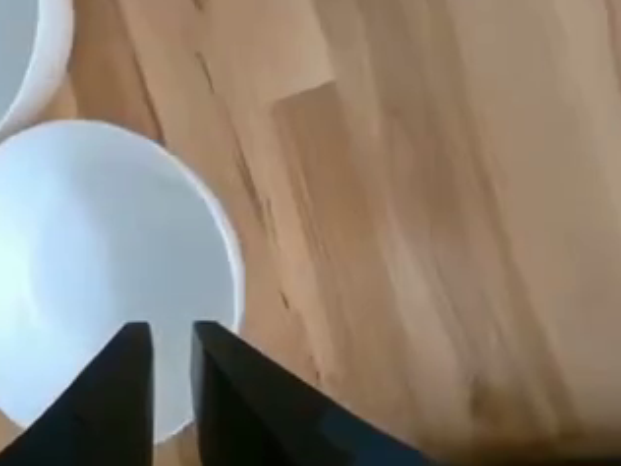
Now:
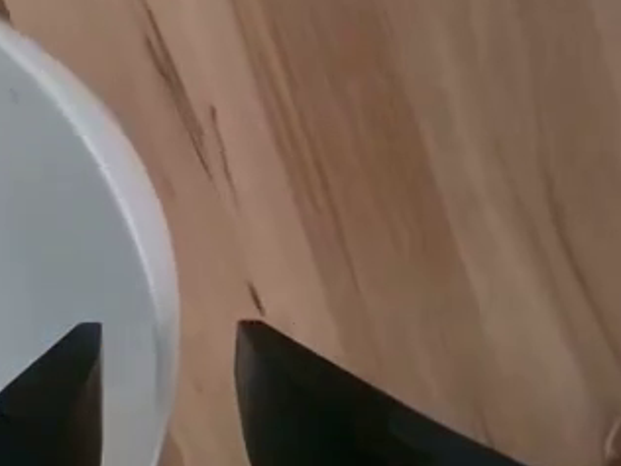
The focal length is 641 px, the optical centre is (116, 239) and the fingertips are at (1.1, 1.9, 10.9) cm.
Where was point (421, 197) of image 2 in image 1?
[373, 253]
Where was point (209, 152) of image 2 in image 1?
[265, 222]
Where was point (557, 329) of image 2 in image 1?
[441, 324]
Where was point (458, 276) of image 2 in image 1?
[391, 293]
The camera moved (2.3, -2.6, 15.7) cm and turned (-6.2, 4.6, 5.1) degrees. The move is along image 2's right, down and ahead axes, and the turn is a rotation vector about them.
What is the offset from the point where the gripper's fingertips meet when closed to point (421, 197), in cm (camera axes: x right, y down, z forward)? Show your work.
Same point in image 1: (373, 253)
Lens distortion: small
Without the rotation = (373, 253) rotated by (6.2, -4.6, -5.1) degrees = (313, 164)
Parallax in x = 313 - 421 = -108 px
Pixels from centre = 313 - 116 = 197 px
Depth = (focal length * move right - pixels from centre * move ahead) / parallax = (641 * 2.3 - 197 * 15.7) / (-108) = (1474.3 - 3092.9) / (-108) = -1618.6 / (-108) = 15.0 cm
Right of the camera = (x - centre x) * depth / focal length = (421 - 116) * 15.0 / 641 = 7.1 cm
Down from the camera = (y - centre y) * depth / focal length = (197 - 239) * 15.0 / 641 = -1.0 cm
From the fingertips = (right, down, depth) - fingertips = (7.1, -1.0, 15.0) - (1.1, 1.9, 10.9) = (6.0, -2.9, 4.1) cm
Is that point where the fingertips would close? no
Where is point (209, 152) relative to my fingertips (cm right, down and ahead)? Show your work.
Same point in image 1: (265, 222)
Lens distortion: small, but the parallax is too slight for a reliable depth
Depth ≈ 16.8 cm
Right of the camera = (x - centre x) * depth / focal length = (209 - 116) * 16.8 / 641 = 2.4 cm
Down from the camera = (y - centre y) * depth / focal length = (152 - 239) * 16.8 / 641 = -2.3 cm
From the fingertips = (right, down, depth) - fingertips = (2.4, -2.3, 16.8) - (1.1, 1.9, 10.9) = (1.3, -4.2, 5.9) cm
Is that point where the fingertips would close? no
